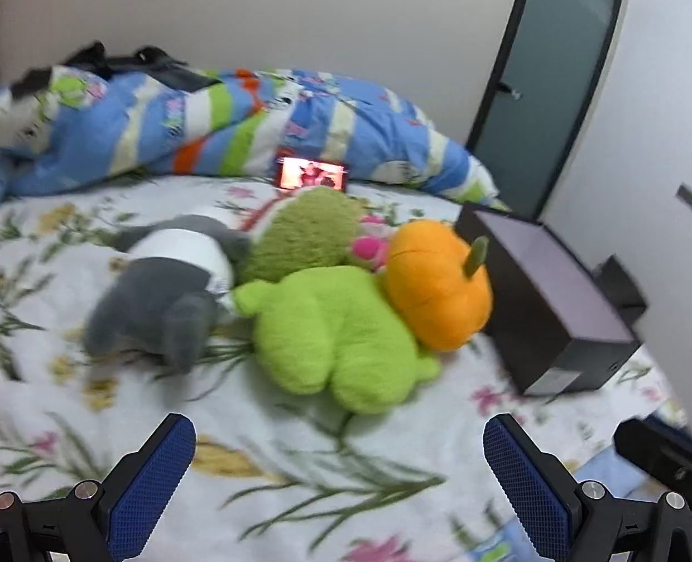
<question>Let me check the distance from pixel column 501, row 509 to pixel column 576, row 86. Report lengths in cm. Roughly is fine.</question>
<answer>Around 201 cm.</answer>
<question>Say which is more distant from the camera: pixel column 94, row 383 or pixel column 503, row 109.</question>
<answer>Probably pixel column 503, row 109.</answer>
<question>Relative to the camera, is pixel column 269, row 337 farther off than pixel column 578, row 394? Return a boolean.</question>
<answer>false</answer>
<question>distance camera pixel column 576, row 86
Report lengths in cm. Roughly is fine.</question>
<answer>I'd say 133 cm.</answer>
